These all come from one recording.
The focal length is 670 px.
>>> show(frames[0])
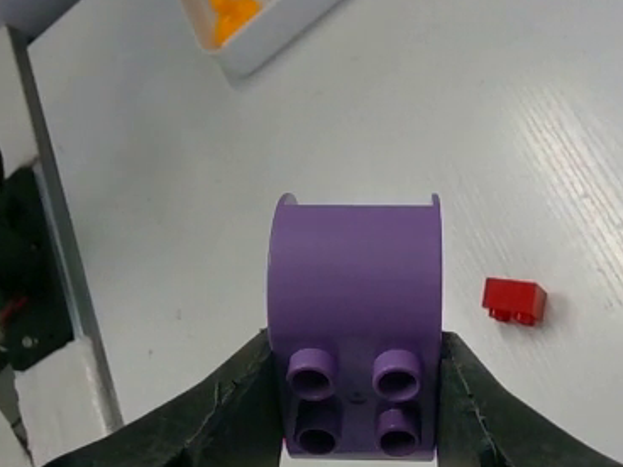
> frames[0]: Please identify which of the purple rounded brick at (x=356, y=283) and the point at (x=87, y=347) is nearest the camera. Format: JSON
{"result": "purple rounded brick at (x=356, y=283)"}
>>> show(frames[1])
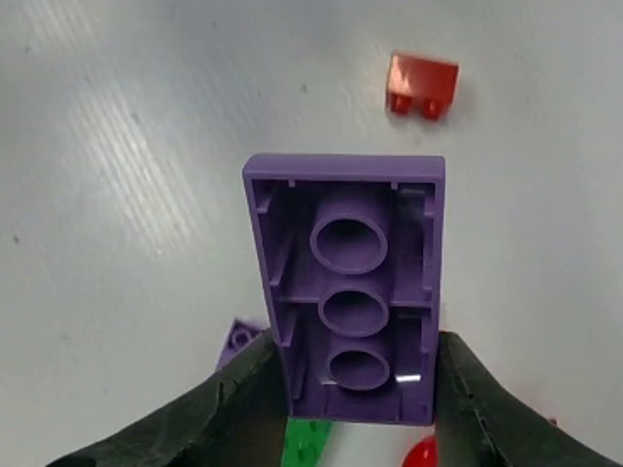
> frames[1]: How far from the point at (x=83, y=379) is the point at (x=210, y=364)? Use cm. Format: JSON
{"result_cm": 7}
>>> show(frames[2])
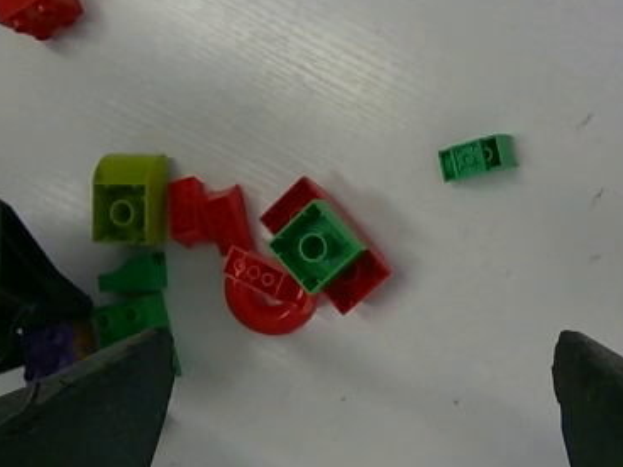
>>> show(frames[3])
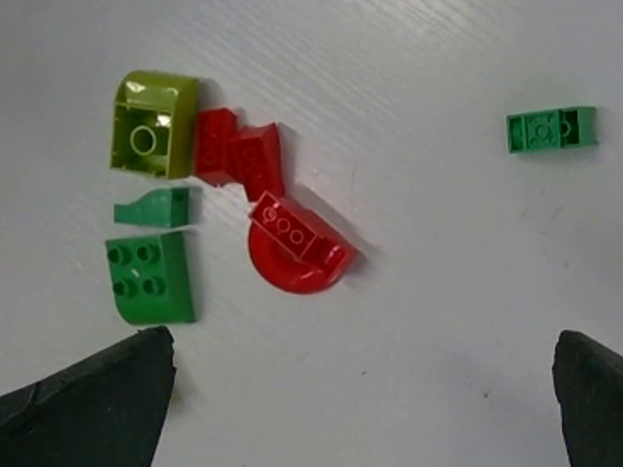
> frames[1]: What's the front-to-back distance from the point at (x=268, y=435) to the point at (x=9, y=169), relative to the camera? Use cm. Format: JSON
{"result_cm": 24}
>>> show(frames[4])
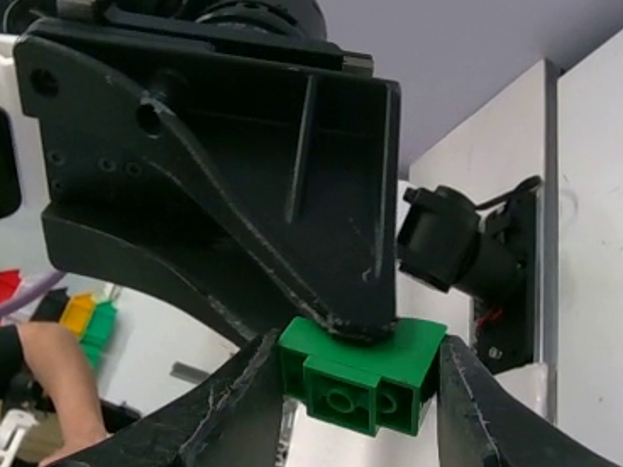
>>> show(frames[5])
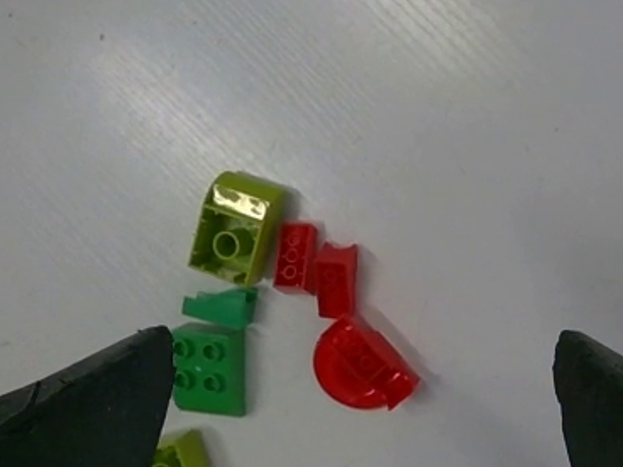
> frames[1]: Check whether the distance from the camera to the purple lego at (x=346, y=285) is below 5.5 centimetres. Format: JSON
{"result": false}
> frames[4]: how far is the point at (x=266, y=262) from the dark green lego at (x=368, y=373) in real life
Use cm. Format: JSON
{"result_cm": 4}
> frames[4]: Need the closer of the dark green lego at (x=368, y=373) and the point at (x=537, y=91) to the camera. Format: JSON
{"result": "dark green lego at (x=368, y=373)"}
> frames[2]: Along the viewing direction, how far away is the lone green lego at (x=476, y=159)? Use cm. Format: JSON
{"result_cm": 31}
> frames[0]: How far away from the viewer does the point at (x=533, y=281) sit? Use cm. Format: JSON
{"result_cm": 41}
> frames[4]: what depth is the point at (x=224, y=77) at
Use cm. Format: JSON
{"result_cm": 18}
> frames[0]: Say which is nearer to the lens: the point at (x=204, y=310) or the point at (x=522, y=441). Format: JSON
{"result": "point at (x=522, y=441)"}
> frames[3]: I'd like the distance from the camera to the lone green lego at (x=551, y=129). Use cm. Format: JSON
{"result_cm": 26}
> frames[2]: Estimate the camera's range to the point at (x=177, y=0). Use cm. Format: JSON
{"result_cm": 36}
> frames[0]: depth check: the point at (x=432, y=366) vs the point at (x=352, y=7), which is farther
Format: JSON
{"result": "point at (x=352, y=7)"}
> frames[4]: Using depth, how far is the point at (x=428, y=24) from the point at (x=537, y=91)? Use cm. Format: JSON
{"result_cm": 15}
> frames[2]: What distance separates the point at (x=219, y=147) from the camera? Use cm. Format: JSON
{"result_cm": 36}
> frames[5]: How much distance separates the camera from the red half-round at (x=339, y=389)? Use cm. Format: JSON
{"result_cm": 32}
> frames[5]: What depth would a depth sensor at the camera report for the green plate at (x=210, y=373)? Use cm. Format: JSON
{"result_cm": 33}
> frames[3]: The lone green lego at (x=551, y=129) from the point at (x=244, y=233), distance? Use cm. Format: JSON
{"result_cm": 15}
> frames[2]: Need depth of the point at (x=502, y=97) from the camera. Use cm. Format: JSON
{"result_cm": 32}
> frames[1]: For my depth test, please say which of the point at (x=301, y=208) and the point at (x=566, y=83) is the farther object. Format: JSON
{"result": "point at (x=566, y=83)"}
